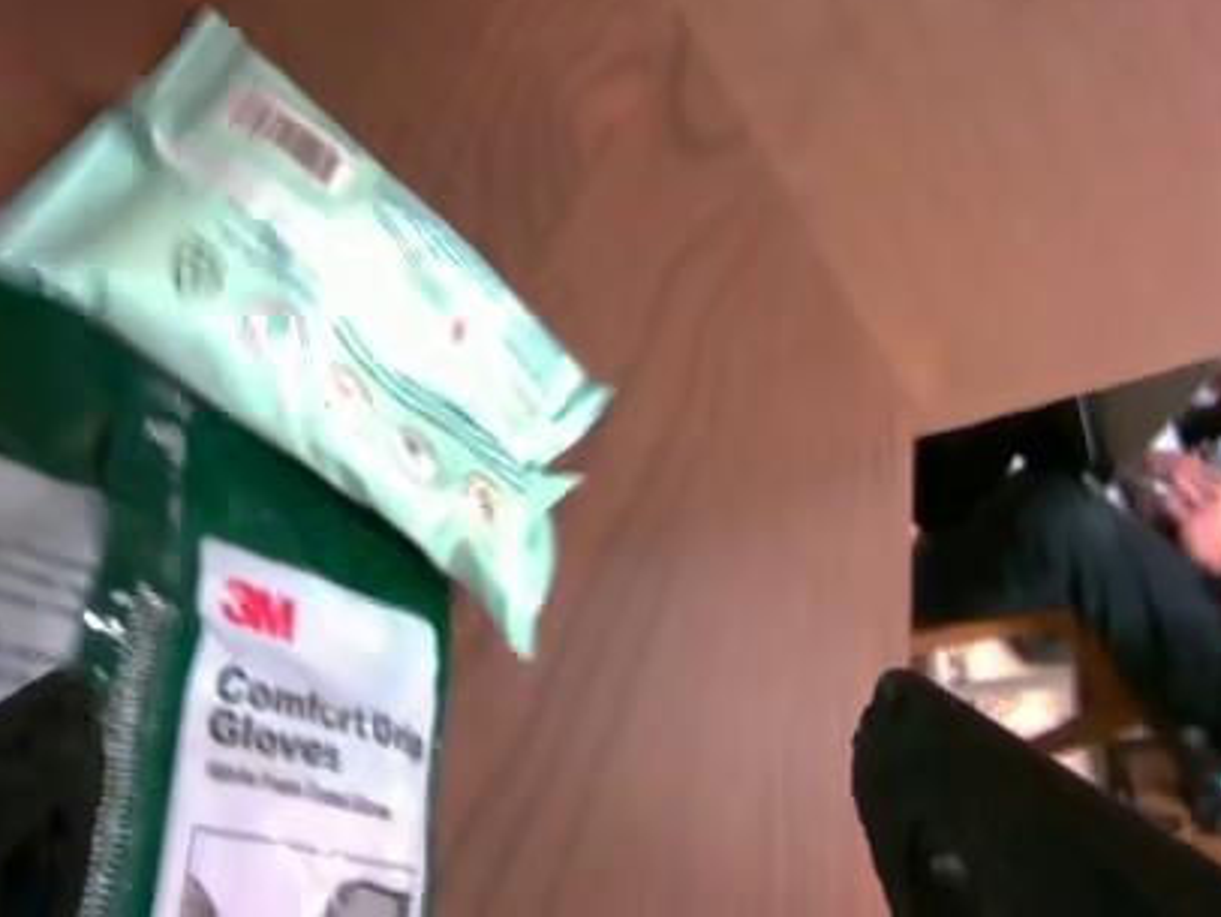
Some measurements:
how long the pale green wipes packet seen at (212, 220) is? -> 13.6 cm.
